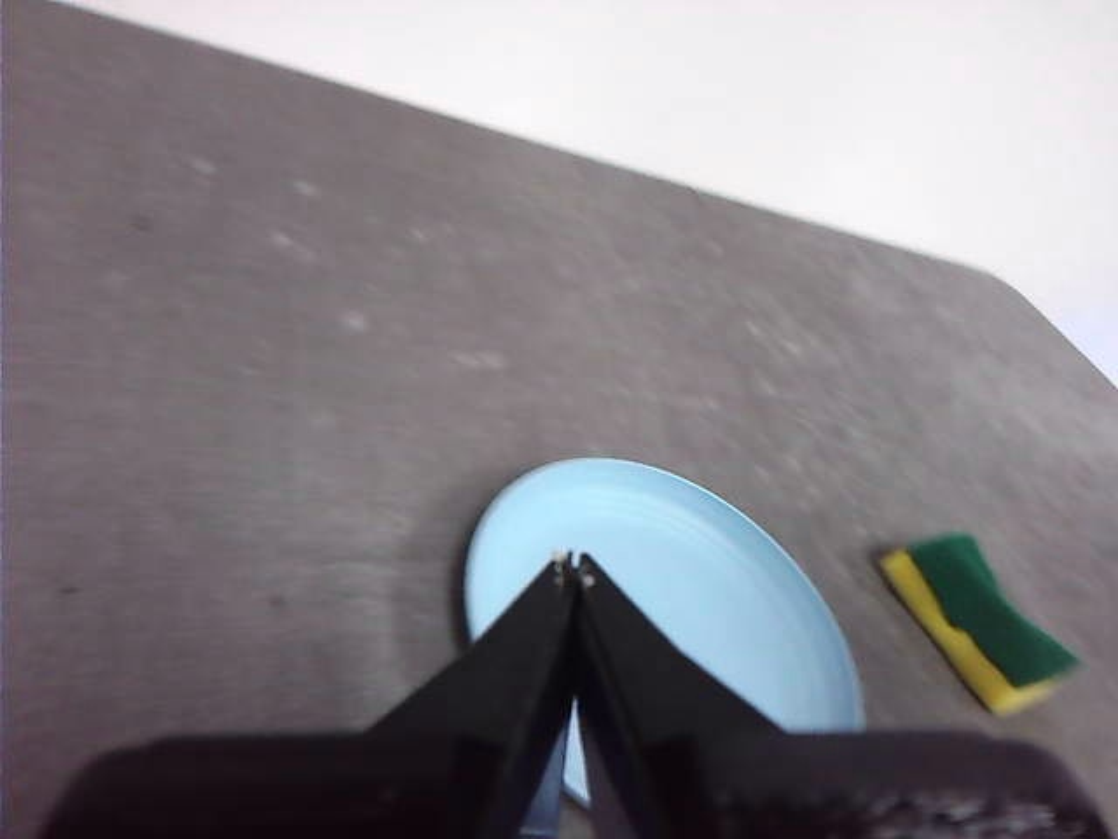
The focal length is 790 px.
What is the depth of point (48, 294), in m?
0.389
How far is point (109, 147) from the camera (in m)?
0.493
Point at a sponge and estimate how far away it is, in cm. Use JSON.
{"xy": [1007, 659], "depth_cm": 44.7}
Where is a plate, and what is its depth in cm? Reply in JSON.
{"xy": [689, 558], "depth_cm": 43.8}
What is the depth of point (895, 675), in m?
0.450
